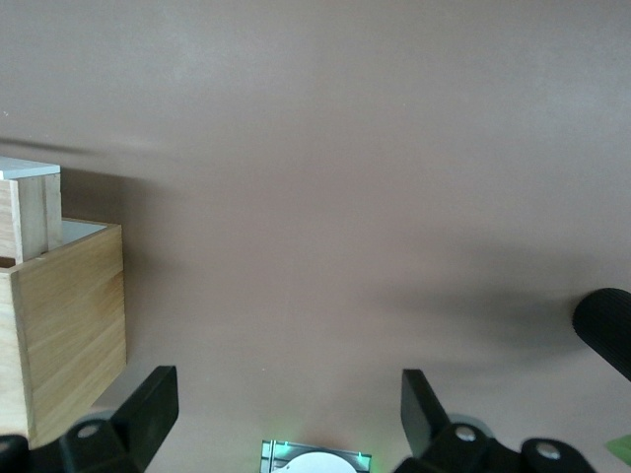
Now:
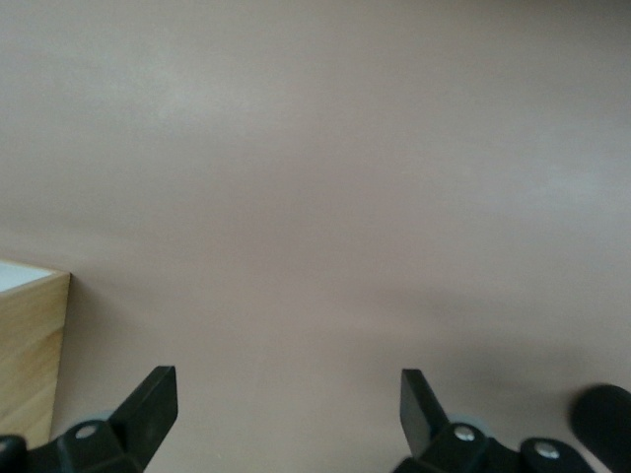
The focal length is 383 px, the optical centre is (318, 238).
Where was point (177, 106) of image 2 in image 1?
[190, 65]
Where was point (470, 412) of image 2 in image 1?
[480, 320]
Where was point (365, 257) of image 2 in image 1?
[373, 188]
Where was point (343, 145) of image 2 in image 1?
[344, 84]
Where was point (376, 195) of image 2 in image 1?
[379, 129]
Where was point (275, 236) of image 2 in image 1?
[291, 177]
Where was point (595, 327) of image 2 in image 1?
[597, 236]
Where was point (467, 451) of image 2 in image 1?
on the gripper
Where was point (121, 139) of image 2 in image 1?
[146, 102]
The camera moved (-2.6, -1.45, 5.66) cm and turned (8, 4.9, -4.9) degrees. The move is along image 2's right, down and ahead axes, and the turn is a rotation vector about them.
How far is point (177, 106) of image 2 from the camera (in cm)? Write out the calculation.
Match in image 1: (190, 65)
Lens distortion: small
Corrected for the turn = (190, 65) rotated by (-8, -4.9, 4.9) degrees = (173, 111)
Shift in y = 111 - 106 = 5 px, too small to triangulate
Depth by eye ~ 46.6 cm
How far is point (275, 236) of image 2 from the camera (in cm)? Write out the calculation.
Match in image 1: (291, 177)
Lens distortion: small
Corrected for the turn = (291, 177) rotated by (-8, -4.9, 4.9) degrees = (261, 227)
Shift in x = 261 - 275 = -14 px
Pixels from centre = 261 - 318 = -57 px
Depth = (focal length * move right - pixels from centre * move ahead) / shift = (383 * (-2.6) - (-57) * 5.66) / (-14) = (-995.8 - (-322.62)) / (-14) = -673.18 / (-14) = 48.1 cm
